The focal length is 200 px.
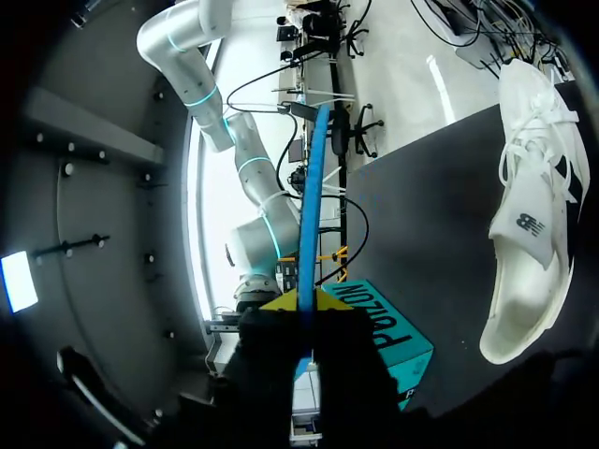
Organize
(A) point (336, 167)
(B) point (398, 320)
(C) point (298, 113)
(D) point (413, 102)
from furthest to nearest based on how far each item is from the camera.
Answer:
(A) point (336, 167) → (C) point (298, 113) → (D) point (413, 102) → (B) point (398, 320)

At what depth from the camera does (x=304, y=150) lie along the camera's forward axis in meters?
2.713

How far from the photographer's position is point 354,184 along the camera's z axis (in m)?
0.763

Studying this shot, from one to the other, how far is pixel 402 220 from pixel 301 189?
251.0cm

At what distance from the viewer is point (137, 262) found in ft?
7.247

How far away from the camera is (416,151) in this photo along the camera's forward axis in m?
0.347

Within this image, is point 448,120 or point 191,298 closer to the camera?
point 448,120

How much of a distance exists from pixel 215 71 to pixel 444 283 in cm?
410.8

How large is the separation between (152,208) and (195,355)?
2952mm

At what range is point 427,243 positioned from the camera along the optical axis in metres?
0.332

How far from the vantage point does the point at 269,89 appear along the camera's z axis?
284.1 cm

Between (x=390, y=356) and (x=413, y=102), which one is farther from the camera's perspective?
(x=413, y=102)

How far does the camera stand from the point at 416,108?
1.212 m

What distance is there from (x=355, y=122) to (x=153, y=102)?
3474mm

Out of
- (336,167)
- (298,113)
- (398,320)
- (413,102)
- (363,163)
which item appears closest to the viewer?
(398,320)

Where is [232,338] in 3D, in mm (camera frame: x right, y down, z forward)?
(-1407, 2338, 3225)

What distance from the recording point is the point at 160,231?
8.889 ft

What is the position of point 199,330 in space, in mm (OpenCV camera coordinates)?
(-2041, 2174, 3045)

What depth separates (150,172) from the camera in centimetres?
250.1

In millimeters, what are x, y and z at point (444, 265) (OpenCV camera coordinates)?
(248, 79, 278)

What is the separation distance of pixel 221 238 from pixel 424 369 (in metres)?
3.210

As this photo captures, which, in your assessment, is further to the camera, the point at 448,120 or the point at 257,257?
the point at 448,120

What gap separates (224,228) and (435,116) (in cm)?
312.5
